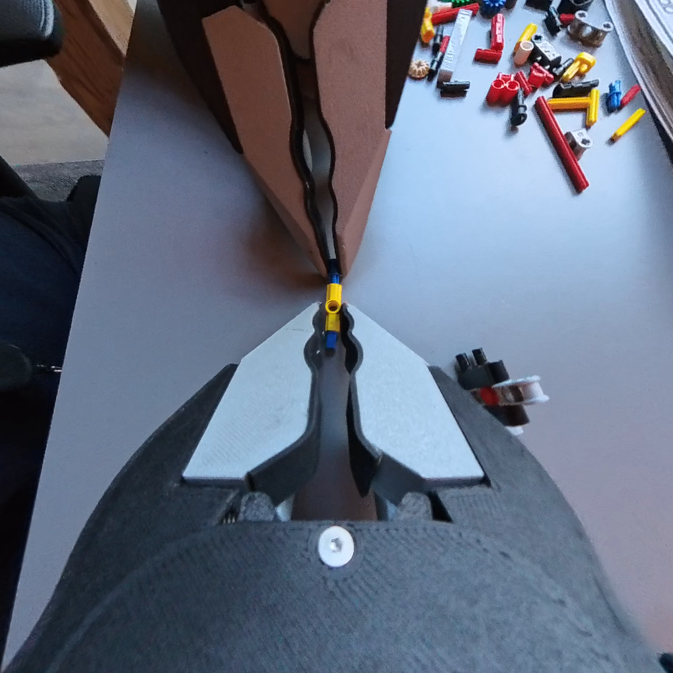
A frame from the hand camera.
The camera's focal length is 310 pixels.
How far does the yellow connector at pixel (333, 307) lie from the point of view of this shot? No need to be exact. About 6 inches from the camera.
Tell me which of the point at (370, 314) and the point at (35, 453) sits nearer to the lens. Closer: the point at (370, 314)
Less than 8 inches between the lens and the point at (567, 339)? yes
whats closer to the camera the point at (240, 307) or the point at (372, 407) Pretty sure it's the point at (372, 407).
Between the point at (641, 579) and the point at (93, 186), which is nearer the lens? The point at (641, 579) is nearer the lens.
Roughly how far is the point at (93, 186) from the yellow connector at pixel (333, 307) in the actual scene? No need to be exact. About 13 inches apart.
